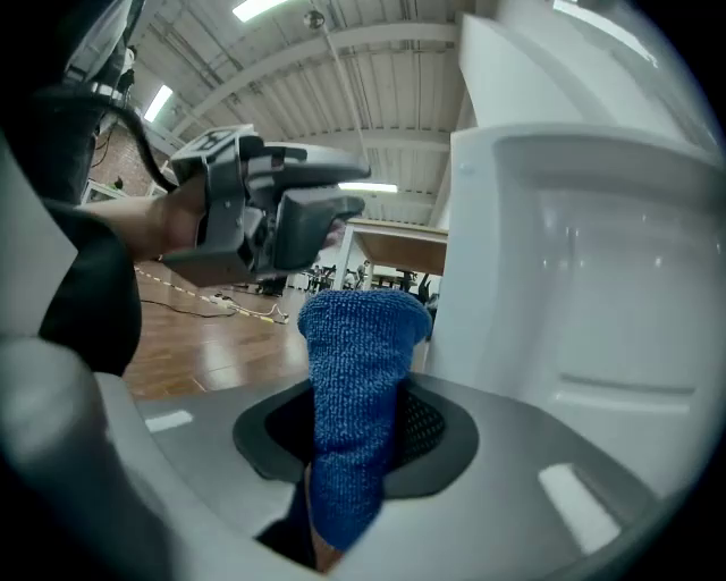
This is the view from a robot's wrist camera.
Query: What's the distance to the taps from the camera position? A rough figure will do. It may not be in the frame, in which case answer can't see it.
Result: can't see it
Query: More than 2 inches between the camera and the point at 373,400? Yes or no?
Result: yes
